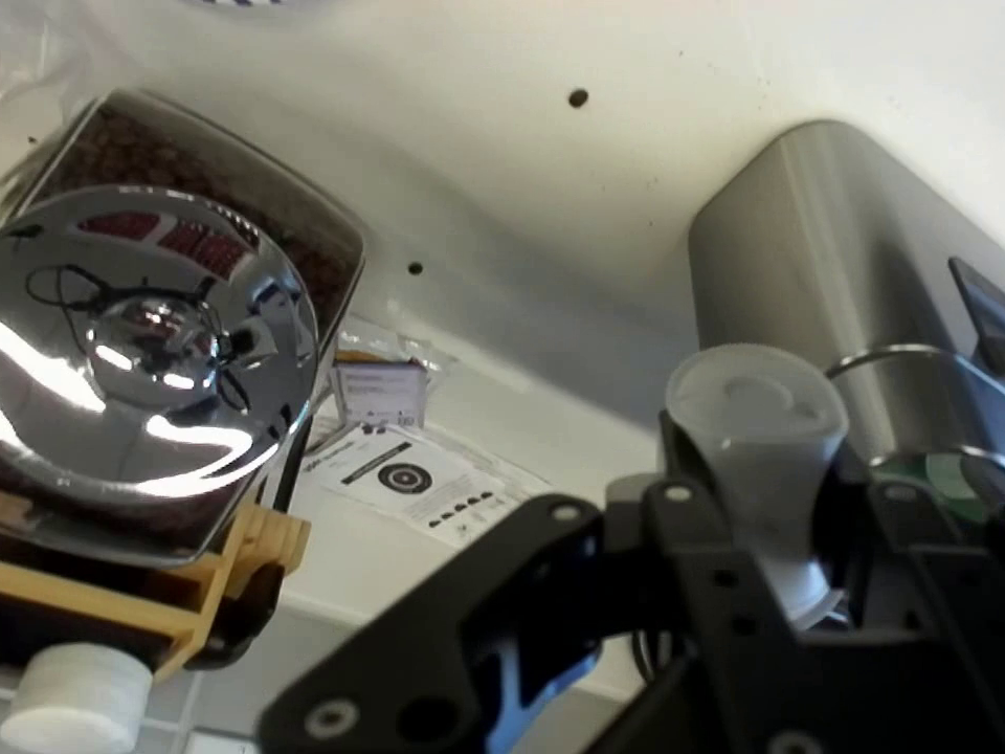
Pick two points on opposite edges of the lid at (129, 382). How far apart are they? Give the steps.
Real size ≈ 12.3 cm
Edge pixels: (129, 187), (129, 503)
Apparent size = 503 - 187 = 316 px
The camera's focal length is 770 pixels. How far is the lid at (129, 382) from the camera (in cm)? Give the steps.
Distance = focal length × real size / apparent size = 770 × 12.3 / 316 = 30.0 cm
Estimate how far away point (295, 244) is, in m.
0.346
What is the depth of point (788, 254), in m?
0.353
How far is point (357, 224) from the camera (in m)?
0.448
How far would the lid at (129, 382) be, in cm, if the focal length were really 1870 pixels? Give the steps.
Distance = focal length × real size / apparent size = 1870 × 12.3 / 316 = 72.8 cm
